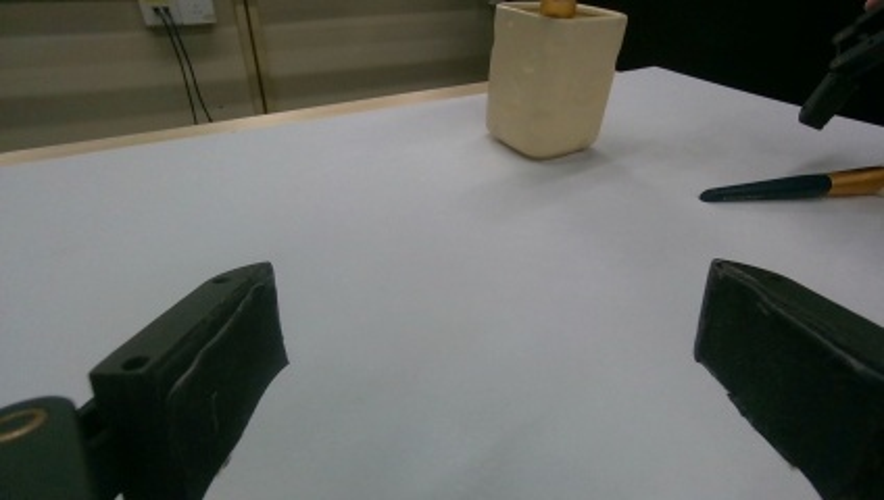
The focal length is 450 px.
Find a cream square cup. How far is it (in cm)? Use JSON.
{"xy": [553, 55], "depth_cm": 32.4}
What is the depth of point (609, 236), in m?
0.29
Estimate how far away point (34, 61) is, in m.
1.06
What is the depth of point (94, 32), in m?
1.09
